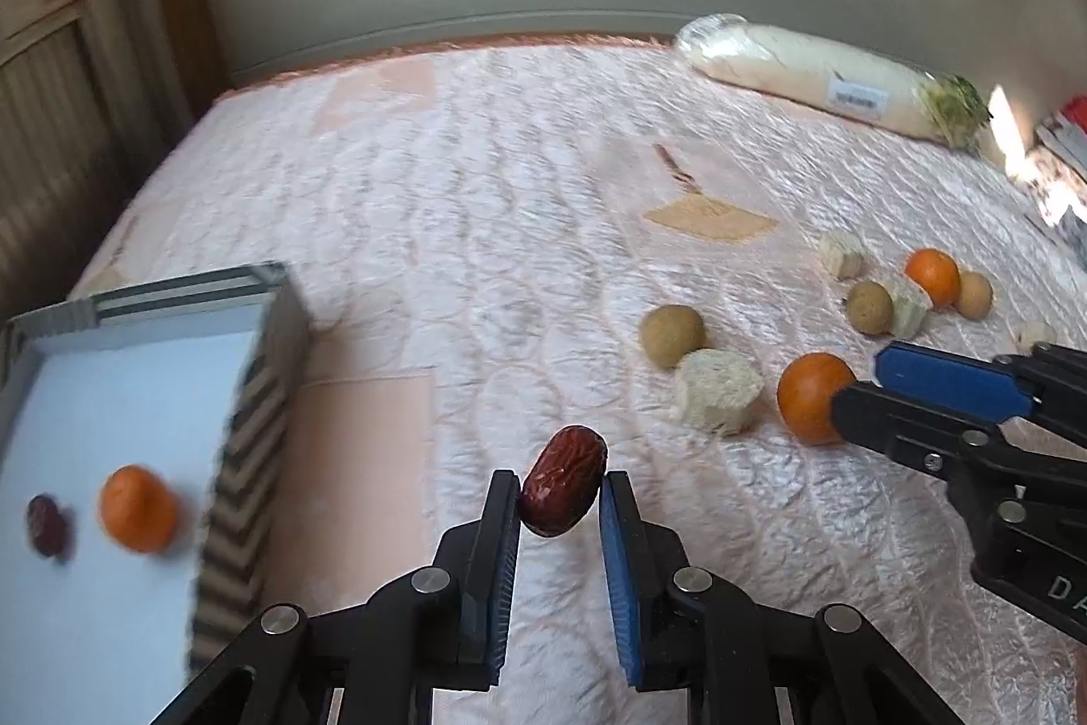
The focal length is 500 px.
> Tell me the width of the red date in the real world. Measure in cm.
1.7 centimeters
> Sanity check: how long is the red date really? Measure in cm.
2.9 centimeters
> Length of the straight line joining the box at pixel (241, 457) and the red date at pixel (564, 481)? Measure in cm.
9.8 centimeters
